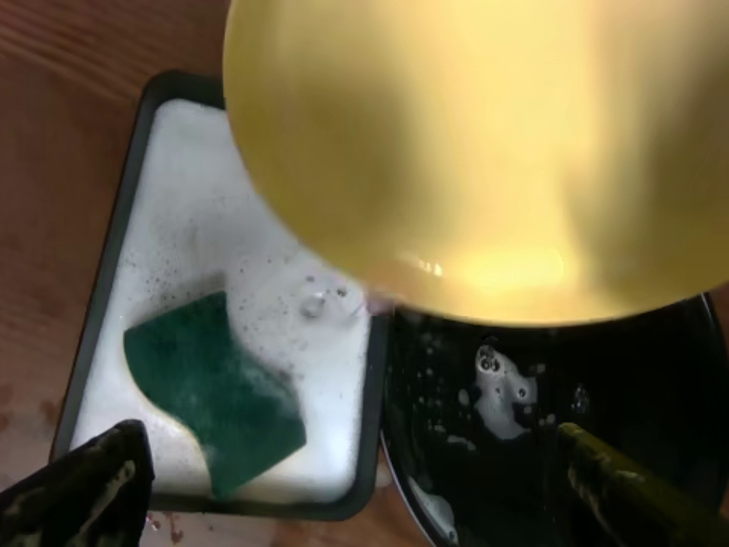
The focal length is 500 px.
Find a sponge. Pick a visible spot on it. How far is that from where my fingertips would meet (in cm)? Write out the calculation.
Where the fingertips would meet: at (343, 448), depth ~ 9.5 cm
Sponge: at (217, 397), depth ~ 30.1 cm
Forward = object depth - fingertip depth = 30.1 - 9.5 = 20.6 cm
Right of the fingertips ~ -7.9 cm
Down from the fingertips ~ 4.2 cm
Total distance = sqrt(forward**2 + right**2 + down**2) = sqrt(20.6**2 + (-7.9)**2 + 4.2**2) = 22.5 cm
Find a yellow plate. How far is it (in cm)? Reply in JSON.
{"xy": [529, 139], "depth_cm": 17.0}
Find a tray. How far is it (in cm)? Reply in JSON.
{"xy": [105, 289], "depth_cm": 30.8}
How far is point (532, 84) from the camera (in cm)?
16.0
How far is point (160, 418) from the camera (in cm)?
30.5
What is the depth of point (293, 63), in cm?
16.4
